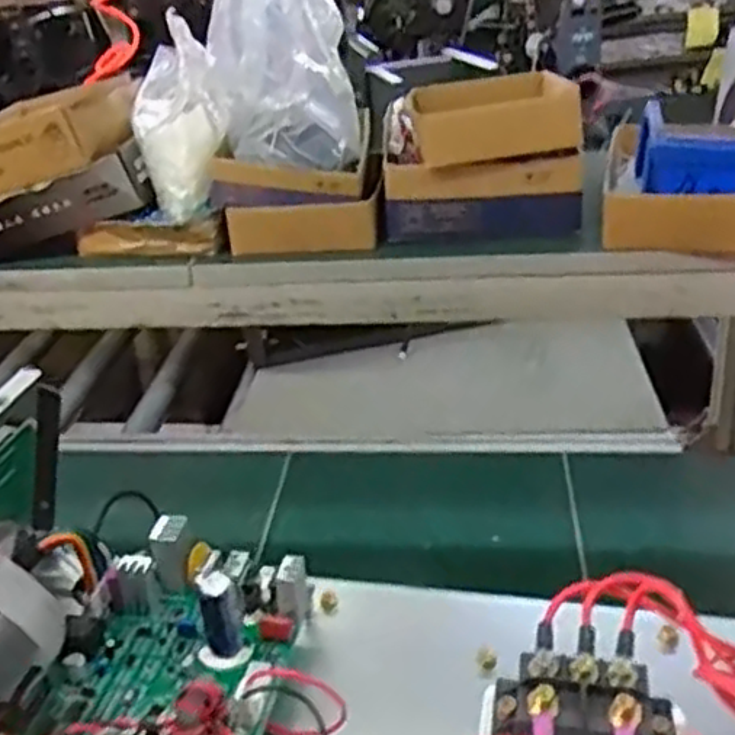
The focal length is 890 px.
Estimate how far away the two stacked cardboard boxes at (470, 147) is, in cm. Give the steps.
Opposite edges: (382, 162), (583, 162)
True span ≈ 18.5 cm
Apparent span = 583 − 382 = 201 px
Distance = focal length × true span ÷ apparent span = 890 × 18.5 ÷ 201 = 81.9 cm
